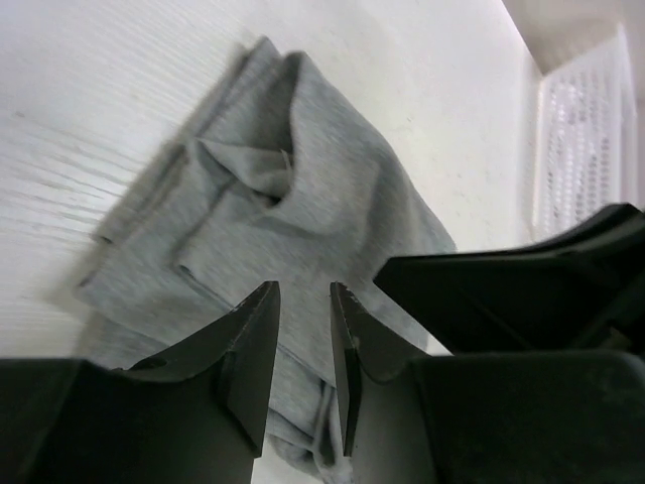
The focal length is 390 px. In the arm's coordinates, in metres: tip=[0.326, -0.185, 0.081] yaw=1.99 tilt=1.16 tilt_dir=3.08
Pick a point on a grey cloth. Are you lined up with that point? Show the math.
Grey cloth: at (280, 187)
Going straight down, the gripper lands at: (220, 288)
Offset right in the image: about 0.021 m
Offset up in the image: about 0.050 m
Image right, in the arm's axes = (cos(yaw), sin(yaw)) = (cos(1.99), sin(1.99)) = (-0.407, 0.913)
Image up, in the arm's axes = (-sin(yaw), cos(yaw)) = (-0.913, -0.407)
Move = offset right * image right + offset up * image up = 0.021 * (-0.407, 0.913) + 0.050 * (-0.913, -0.407) = (-0.054, -0.001) m
New position = tip + move = (0.326, -0.185) + (-0.054, -0.001) = (0.272, -0.186) m
Distance to move = sqrt((-0.054)^2 + (-0.001)^2) = 0.054 m
Lined up (within 0.02 m)? 0.054 >= 0.02, so no
